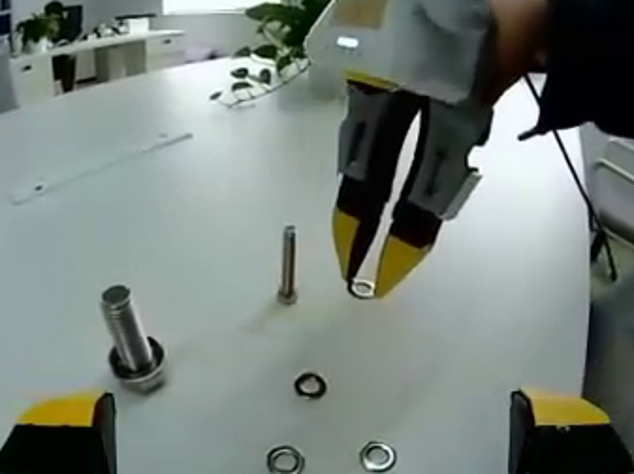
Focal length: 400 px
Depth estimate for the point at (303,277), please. Somewhere near 32 centimetres.
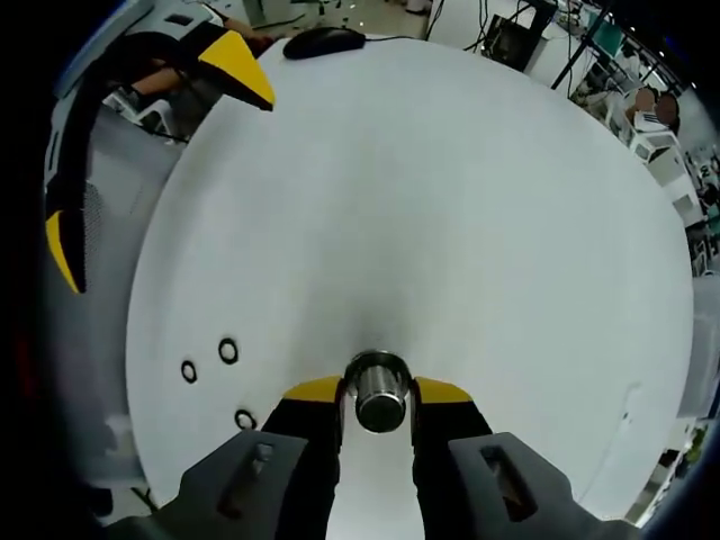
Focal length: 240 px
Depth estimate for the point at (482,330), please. Somewhere near 14 centimetres.
